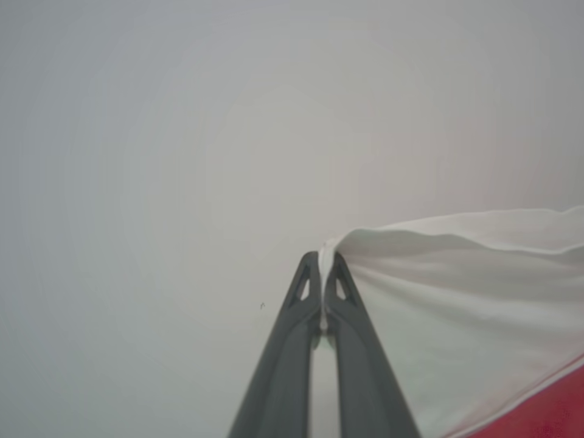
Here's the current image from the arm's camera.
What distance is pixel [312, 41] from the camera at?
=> Pixel [312, 41] has a depth from the camera of 0.363 meters.
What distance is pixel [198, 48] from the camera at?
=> Pixel [198, 48] has a depth from the camera of 0.358 meters.
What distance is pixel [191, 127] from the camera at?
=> Pixel [191, 127] has a depth from the camera of 0.363 meters.
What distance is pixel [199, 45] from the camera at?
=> Pixel [199, 45] has a depth from the camera of 0.358 meters.
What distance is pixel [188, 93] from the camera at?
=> Pixel [188, 93] has a depth from the camera of 0.361 meters.
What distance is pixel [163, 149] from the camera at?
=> Pixel [163, 149] has a depth from the camera of 0.364 meters.
